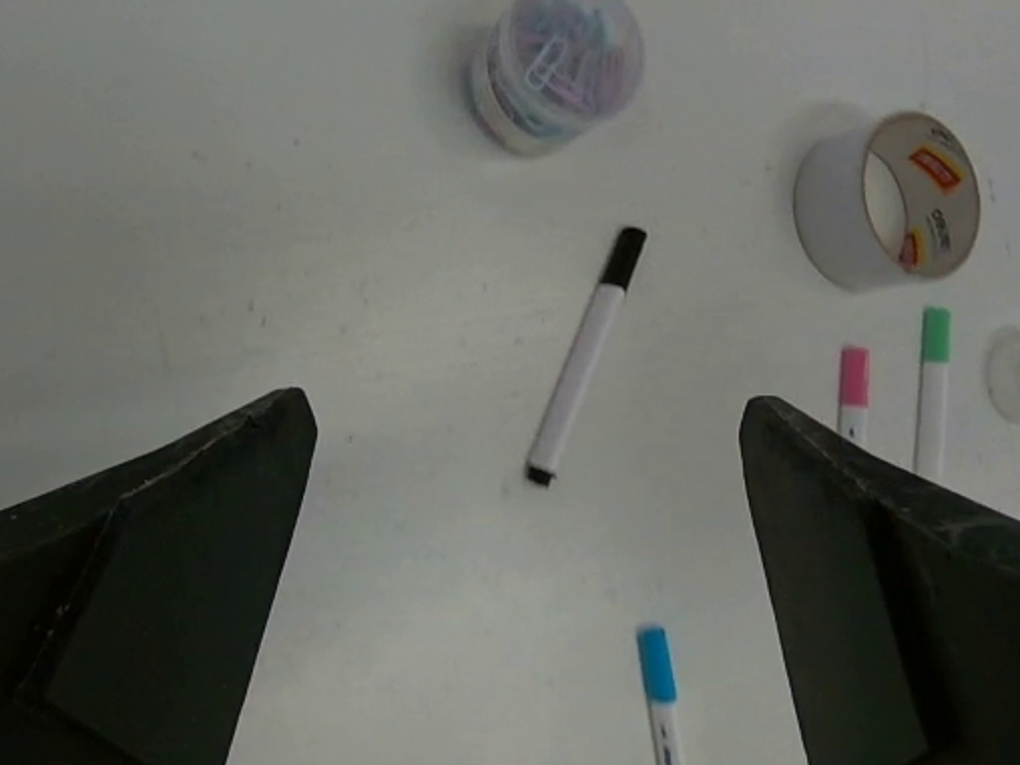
Input: Judging from the image, how far is the tape roll at (920, 153) from the pink-capped marker at (854, 366)?
(a) 118 mm
(b) 183 mm
Output: a
